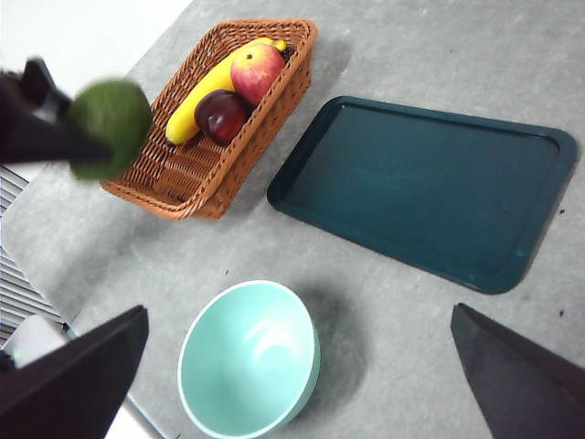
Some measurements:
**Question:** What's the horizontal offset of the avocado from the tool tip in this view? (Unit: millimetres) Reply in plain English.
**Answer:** For the fingers to line up with the avocado, the hand should shift 128 mm to the left.

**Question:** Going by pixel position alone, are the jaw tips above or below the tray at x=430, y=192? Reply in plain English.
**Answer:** In the image, the jaw tips are below the tray at x=430, y=192.

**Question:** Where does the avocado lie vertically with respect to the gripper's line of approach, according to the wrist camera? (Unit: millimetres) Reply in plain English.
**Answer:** For the arm to point straight at the avocado, its up/down shift in the gripper's own frame is 29 mm up.

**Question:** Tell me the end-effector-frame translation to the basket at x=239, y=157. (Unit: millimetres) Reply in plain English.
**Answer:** Measured from the fingertips in the gripper's frame, the basket at x=239, y=157 lies 67 mm to the left, 31 mm down and 349 mm forward.

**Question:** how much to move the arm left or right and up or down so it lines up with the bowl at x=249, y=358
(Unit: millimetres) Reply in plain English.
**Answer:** Lining up the fingers on the bowl means moving them 46 mm to the left and 182 mm down.

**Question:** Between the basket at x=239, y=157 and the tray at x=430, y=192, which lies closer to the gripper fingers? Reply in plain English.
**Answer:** Of the basket and the tray, the one with less distance to the fingertips is the tray.

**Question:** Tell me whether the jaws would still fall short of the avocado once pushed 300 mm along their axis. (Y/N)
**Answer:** N

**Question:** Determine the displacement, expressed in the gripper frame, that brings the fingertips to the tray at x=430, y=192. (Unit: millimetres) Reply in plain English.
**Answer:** The fingertips will meet the tray at x=430, y=192 after a gripper-frame move of 121 mm to the right, 44 mm down and 262 mm forward.

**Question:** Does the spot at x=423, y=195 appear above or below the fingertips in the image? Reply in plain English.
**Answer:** The spot at x=423, y=195 appears above the fingertips in the image.

